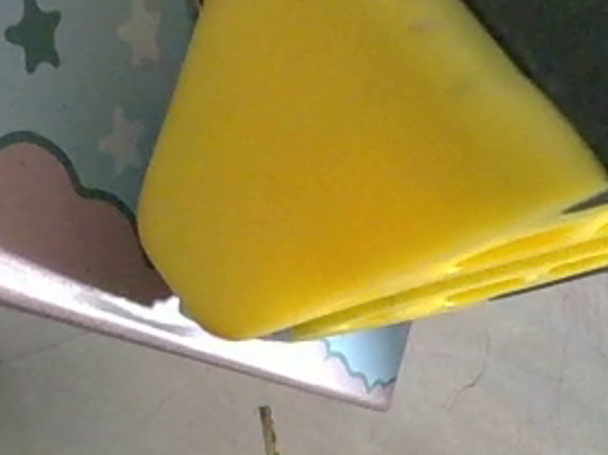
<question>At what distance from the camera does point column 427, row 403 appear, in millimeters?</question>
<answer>Roughly 311 millimeters from the viewpoint.</answer>
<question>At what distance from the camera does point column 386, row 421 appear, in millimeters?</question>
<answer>Roughly 289 millimeters from the viewpoint.</answer>
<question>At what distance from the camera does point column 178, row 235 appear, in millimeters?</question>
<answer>Roughly 75 millimeters from the viewpoint.</answer>
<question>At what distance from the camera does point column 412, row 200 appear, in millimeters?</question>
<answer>Roughly 61 millimeters from the viewpoint.</answer>
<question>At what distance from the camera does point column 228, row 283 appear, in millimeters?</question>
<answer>Roughly 73 millimeters from the viewpoint.</answer>
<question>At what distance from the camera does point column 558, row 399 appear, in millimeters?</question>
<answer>Roughly 367 millimeters from the viewpoint.</answer>
